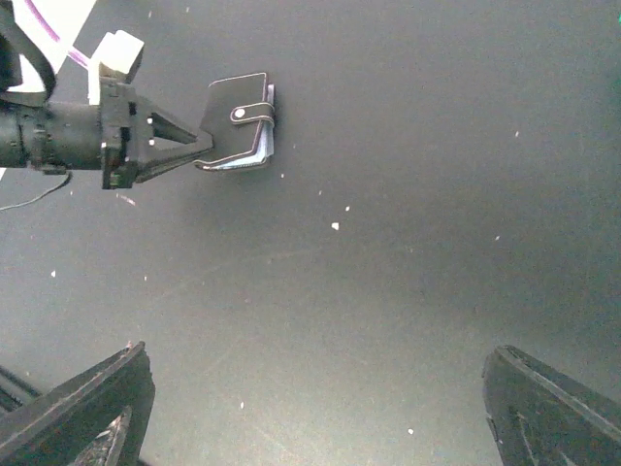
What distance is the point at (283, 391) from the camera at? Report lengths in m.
0.289
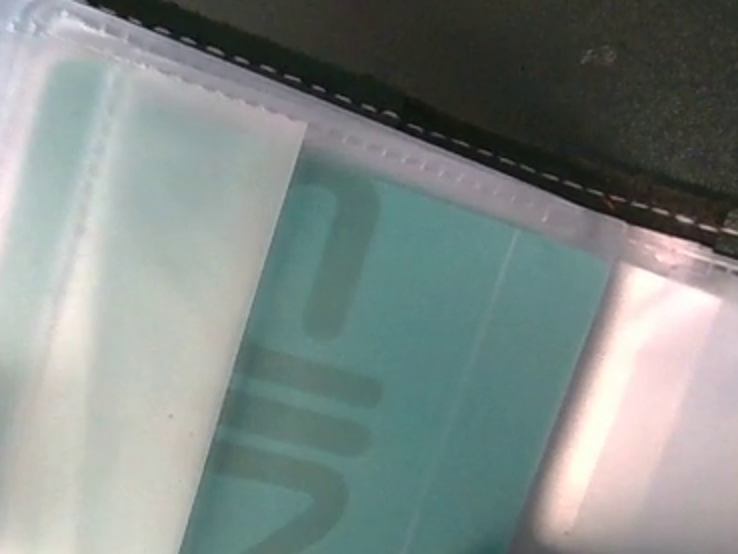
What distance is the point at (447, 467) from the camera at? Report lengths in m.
0.087
